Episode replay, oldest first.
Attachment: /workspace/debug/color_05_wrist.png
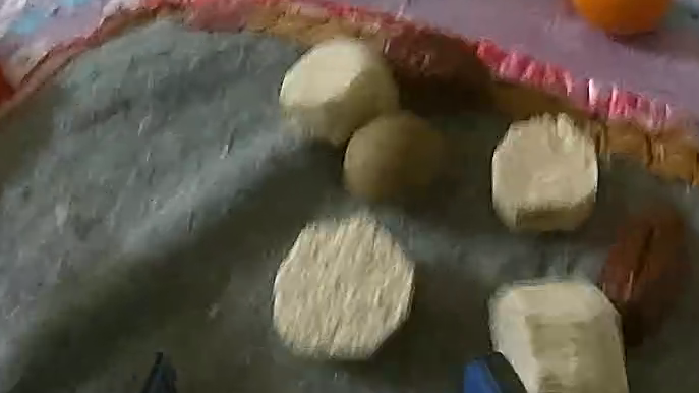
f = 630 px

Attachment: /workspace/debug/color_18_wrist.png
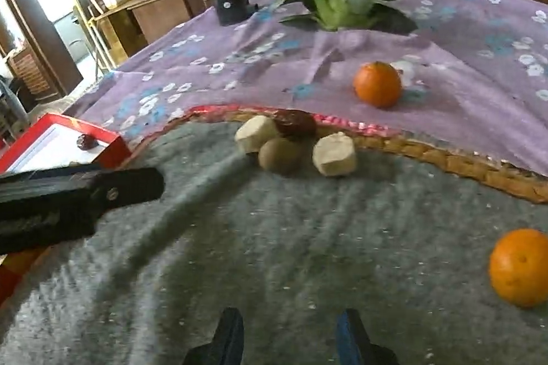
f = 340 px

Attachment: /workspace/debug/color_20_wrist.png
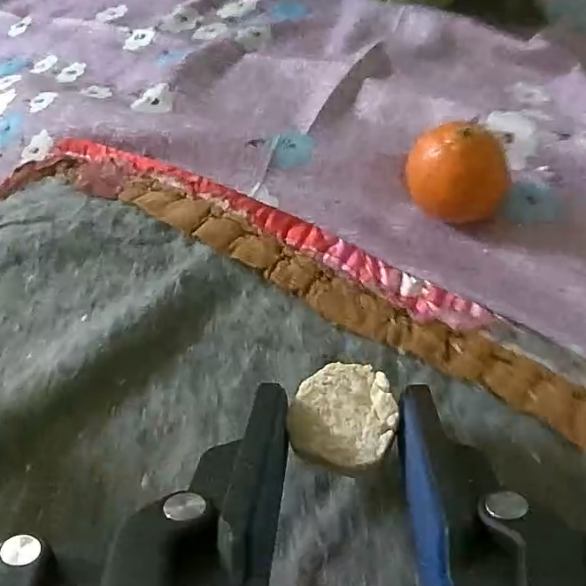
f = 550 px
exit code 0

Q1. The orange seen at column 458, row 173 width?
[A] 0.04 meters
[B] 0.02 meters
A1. A

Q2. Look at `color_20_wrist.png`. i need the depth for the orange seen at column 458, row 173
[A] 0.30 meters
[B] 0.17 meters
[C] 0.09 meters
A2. B

